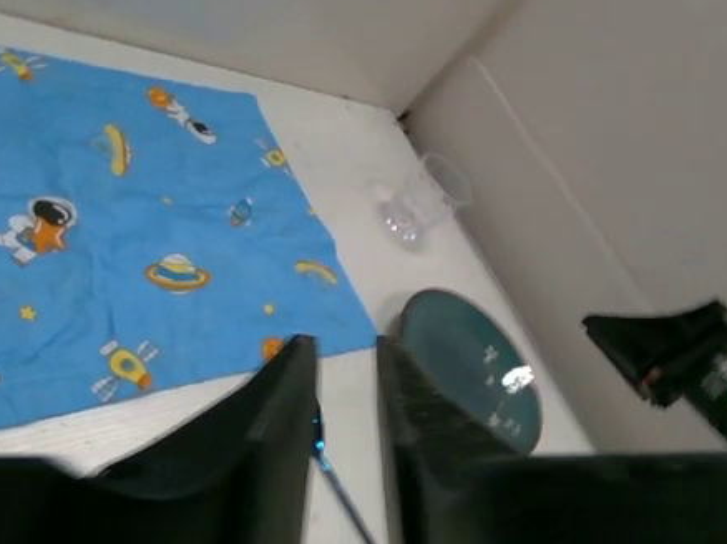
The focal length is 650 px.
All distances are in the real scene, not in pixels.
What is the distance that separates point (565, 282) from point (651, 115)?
0.819 feet

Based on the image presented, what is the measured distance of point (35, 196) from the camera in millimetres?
513

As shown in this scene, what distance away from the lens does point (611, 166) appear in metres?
0.874

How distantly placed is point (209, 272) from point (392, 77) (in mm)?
524

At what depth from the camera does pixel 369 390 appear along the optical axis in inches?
25.24

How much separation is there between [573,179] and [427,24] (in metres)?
0.301

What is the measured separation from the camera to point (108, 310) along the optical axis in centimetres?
50.0

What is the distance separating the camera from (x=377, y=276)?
2.497 feet

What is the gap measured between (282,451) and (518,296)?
2.988 feet

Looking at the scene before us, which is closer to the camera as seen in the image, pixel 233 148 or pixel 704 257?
pixel 233 148

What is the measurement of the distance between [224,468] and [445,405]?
40mm

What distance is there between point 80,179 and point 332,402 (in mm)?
295

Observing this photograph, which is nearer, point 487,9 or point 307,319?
point 307,319

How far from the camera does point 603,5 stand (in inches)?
34.29

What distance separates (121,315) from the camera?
505 millimetres

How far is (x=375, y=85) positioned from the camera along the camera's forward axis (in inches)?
38.62

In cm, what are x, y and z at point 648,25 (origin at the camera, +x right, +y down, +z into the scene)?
(36.9, -31.9, 83.4)

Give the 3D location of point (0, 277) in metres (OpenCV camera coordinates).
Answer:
(-0.256, 0.004, 0.458)

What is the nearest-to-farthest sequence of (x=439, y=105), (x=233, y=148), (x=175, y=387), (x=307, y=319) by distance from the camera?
(x=175, y=387)
(x=307, y=319)
(x=233, y=148)
(x=439, y=105)

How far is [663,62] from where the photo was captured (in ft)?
2.708

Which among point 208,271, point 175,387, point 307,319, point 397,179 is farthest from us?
point 397,179

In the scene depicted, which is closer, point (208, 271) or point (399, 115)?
point (208, 271)

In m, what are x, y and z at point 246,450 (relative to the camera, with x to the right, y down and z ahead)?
(-0.014, 0.022, 0.080)
